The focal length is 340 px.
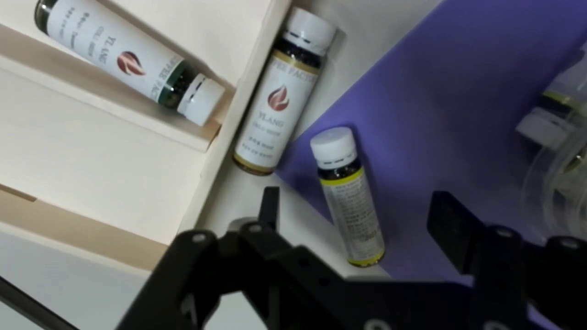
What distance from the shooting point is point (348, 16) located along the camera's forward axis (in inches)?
6.16

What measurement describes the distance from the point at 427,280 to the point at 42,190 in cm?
24.1

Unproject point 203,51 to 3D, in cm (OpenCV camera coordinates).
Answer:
(-4.4, -5.5, 16.1)

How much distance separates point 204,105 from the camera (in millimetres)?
151

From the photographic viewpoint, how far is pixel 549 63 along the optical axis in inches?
6.44

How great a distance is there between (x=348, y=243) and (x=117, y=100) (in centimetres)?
13.5

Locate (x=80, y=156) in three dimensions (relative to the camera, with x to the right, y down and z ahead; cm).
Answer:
(-11.7, -0.6, 18.2)

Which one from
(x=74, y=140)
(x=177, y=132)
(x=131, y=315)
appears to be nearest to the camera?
(x=131, y=315)

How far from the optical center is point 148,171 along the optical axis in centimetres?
18.6

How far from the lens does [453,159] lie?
0.185 meters

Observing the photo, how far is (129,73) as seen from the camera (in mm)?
143

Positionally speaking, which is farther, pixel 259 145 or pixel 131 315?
pixel 259 145

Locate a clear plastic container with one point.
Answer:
(557, 193)

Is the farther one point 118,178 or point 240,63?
point 118,178

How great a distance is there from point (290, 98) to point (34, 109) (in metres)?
0.132

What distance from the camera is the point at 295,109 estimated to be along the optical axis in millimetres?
154

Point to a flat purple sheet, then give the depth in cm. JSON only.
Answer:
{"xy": [421, 114], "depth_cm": 17.5}

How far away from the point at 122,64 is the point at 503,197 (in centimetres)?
20.9

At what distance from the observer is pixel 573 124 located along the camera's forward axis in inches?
6.12
